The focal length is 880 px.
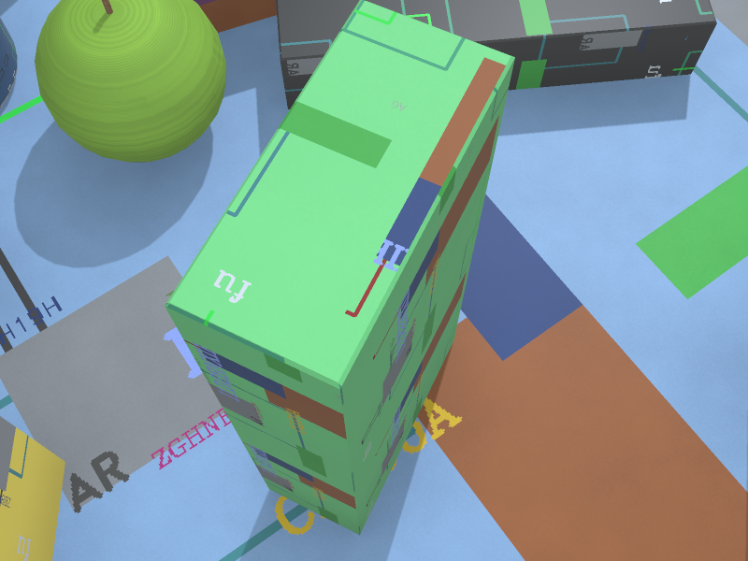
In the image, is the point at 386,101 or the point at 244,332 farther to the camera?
the point at 386,101

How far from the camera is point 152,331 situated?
357 mm

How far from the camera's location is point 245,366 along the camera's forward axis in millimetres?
181

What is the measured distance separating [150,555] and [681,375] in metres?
0.214

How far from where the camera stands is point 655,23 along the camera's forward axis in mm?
375

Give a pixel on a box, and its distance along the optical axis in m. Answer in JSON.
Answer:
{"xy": [348, 259], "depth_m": 0.172}

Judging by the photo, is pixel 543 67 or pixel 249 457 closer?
pixel 249 457

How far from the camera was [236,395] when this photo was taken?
0.691 ft

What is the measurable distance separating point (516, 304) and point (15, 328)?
0.204 metres

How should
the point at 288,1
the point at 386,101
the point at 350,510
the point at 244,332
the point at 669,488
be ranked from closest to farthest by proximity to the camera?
1. the point at 244,332
2. the point at 386,101
3. the point at 350,510
4. the point at 669,488
5. the point at 288,1

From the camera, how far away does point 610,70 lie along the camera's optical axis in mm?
398

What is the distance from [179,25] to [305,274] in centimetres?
20.6

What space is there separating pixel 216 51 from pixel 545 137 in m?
0.148

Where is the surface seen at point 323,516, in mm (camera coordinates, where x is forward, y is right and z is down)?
(326, -19, 87)

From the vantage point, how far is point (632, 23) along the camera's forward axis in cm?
37.5

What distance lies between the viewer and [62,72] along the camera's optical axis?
33.6 cm

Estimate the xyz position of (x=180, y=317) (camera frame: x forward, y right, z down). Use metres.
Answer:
(0.171, -0.037, 0.007)

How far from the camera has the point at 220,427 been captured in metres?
0.340
